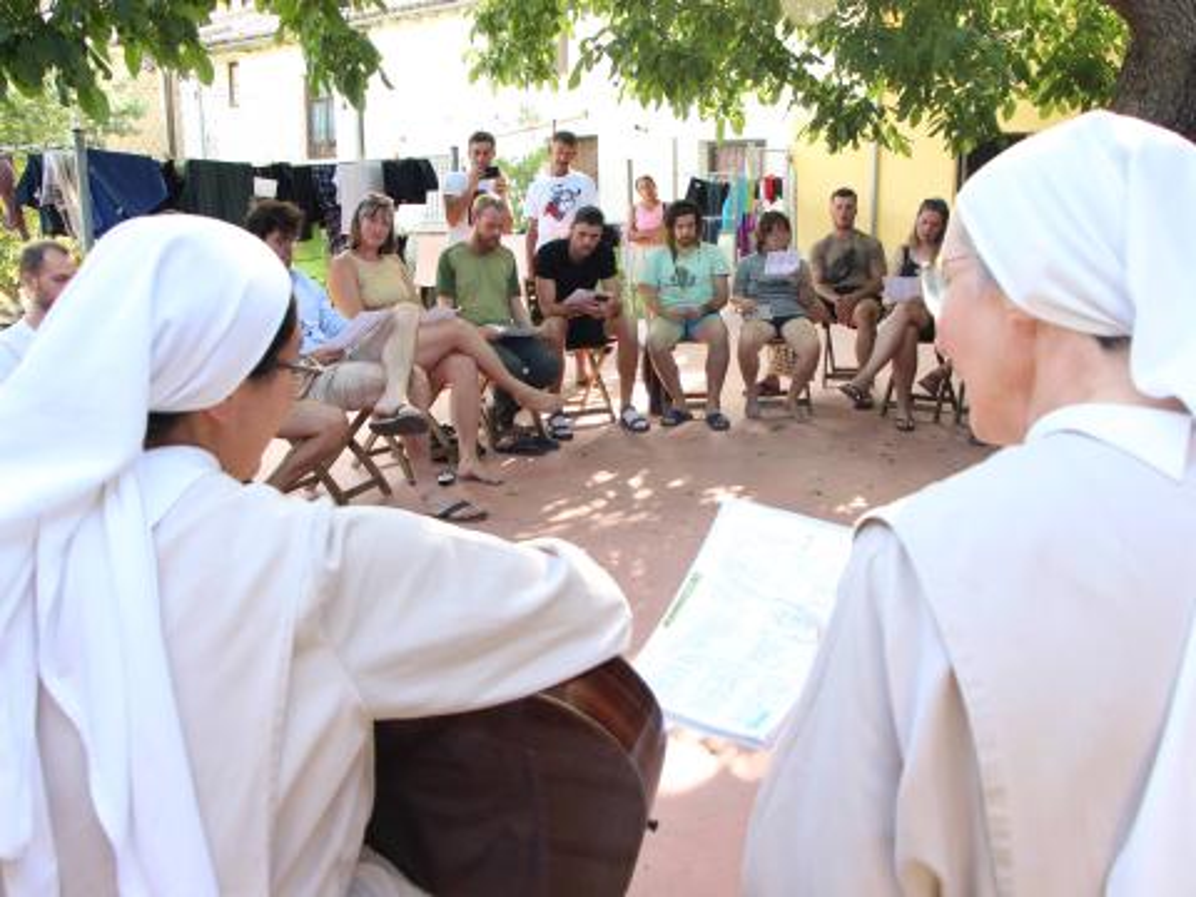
Looking at this photo, what's the depth of the paper sheet in hand near column 746, row 621? Answer in cm. Just the number.
193
What's the z-distance of the point at column 985, row 392 from the camera? Answer in cm. Just the number.
178
Give me the depth of the point at column 736, row 634. Answer in cm. Just the number.
193
Please estimate how far the paper sheet in hand near column 746, row 621 lies from the point at column 230, row 502. Answer in cm. Just the number.
57
How much distance separates the camera from the point at column 1144, row 213? Answer in cm. Just the number.
172
